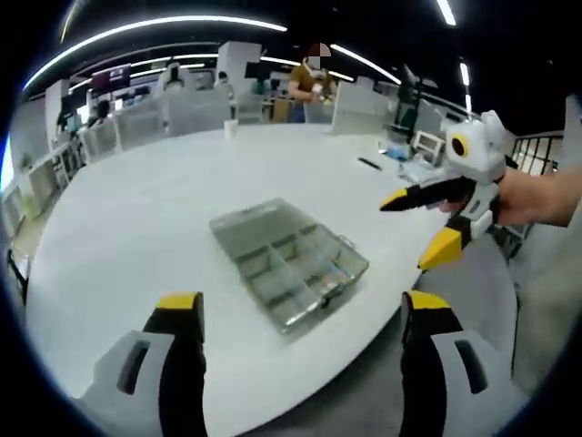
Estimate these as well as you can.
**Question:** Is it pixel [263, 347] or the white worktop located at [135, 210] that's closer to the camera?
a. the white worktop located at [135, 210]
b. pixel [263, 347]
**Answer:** b

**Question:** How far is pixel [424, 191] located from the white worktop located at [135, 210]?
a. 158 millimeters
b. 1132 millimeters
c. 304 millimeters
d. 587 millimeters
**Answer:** d

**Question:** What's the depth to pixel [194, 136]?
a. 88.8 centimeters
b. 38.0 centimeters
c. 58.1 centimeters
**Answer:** a

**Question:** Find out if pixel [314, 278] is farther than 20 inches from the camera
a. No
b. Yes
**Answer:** a

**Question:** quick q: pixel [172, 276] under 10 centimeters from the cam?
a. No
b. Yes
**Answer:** a

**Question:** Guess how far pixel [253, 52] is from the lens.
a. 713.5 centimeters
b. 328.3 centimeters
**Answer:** b

